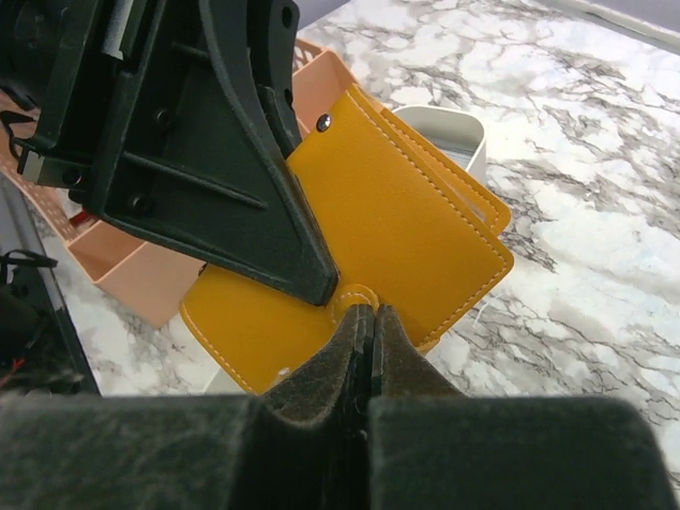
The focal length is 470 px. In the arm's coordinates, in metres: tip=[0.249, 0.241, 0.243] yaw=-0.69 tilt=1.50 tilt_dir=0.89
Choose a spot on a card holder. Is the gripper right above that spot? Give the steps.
Card holder: at (411, 220)
Spot straight below the gripper: (437, 467)
Error right in the picture: about 0.014 m (as if seen from straight overhead; perspective puts the point's pixel left of the landing spot)
Error up in the picture: about 0.024 m
Picture right, in the arm's axes = (cos(yaw), sin(yaw)) = (cos(-0.69), sin(-0.69)) = (0.771, -0.637)
Picture up, in the arm's axes = (-sin(yaw), cos(yaw)) = (0.637, 0.771)
Move = error right * picture right + error up * picture up = 0.014 * (0.771, -0.637) + 0.024 * (0.637, 0.771) = (0.026, 0.010) m
New position = tip + move = (0.249, 0.241) + (0.026, 0.010) = (0.275, 0.251) m
Distance to move = sqrt(0.026^2 + 0.010^2) = 0.028 m
Lined up (within 0.02 m)? 0.028 >= 0.02, so no
